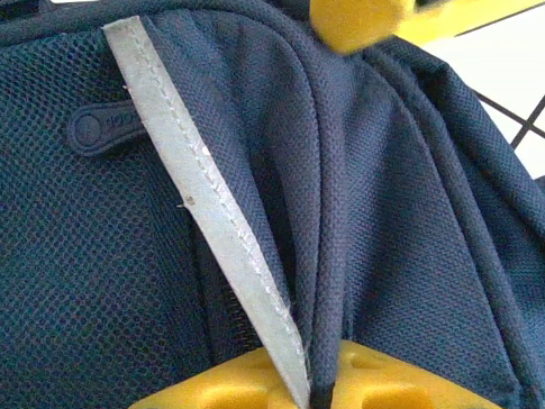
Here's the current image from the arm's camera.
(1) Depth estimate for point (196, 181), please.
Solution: 0.076 m
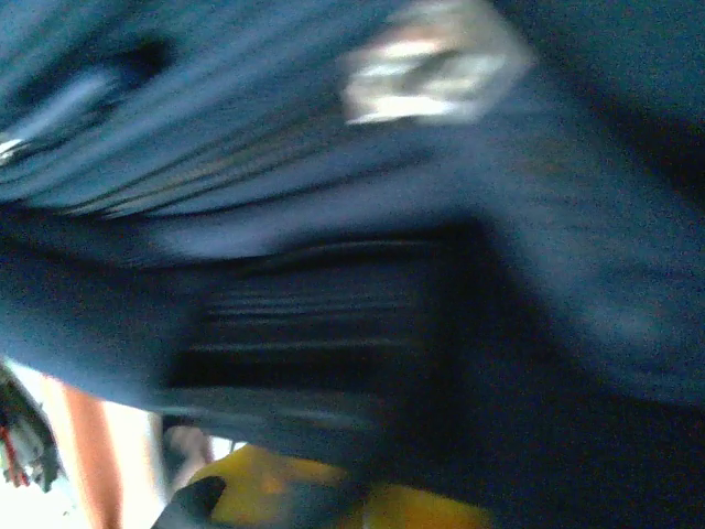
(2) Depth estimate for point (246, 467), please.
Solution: 0.066 m
